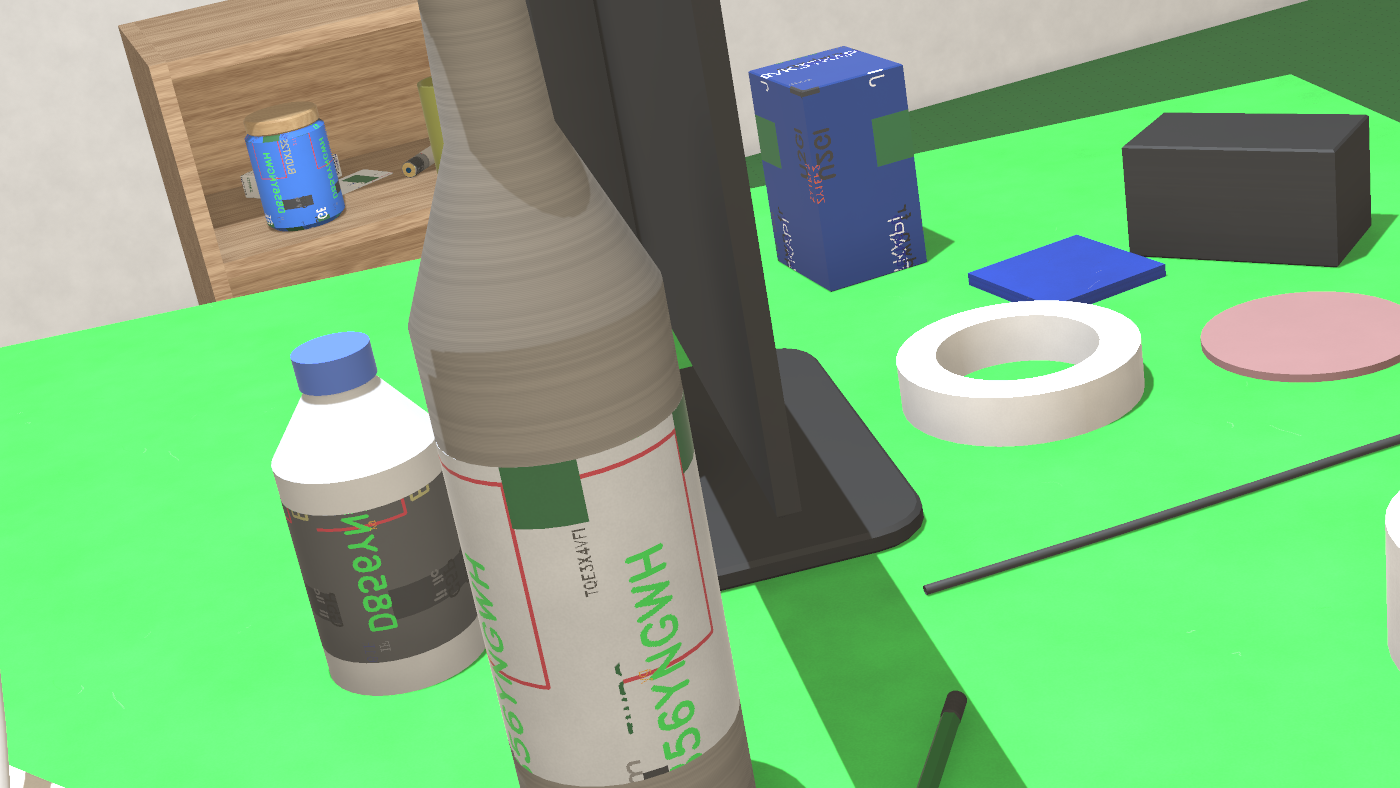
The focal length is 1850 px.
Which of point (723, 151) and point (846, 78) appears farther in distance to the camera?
point (846, 78)

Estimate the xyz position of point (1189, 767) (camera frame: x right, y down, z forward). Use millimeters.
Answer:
(157, 120, 592)

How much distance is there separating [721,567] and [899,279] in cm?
33.9

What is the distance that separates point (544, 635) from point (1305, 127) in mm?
590

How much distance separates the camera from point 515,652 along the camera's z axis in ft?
1.825

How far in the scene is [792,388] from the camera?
2.942 feet

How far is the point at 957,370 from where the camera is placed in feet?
2.943

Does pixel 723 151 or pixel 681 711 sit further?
pixel 681 711

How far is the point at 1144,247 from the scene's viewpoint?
100.3cm

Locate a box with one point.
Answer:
(839, 166)

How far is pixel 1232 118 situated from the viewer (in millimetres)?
998

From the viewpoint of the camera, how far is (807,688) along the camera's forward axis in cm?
67.1

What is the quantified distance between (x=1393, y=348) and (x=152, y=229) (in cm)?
320.7

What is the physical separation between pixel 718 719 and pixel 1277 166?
515 mm

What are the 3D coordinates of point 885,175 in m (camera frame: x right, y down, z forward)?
(0.103, -0.121, 1.026)

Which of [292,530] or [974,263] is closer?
[292,530]

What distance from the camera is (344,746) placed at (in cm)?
68.6

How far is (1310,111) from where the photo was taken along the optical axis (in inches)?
46.99
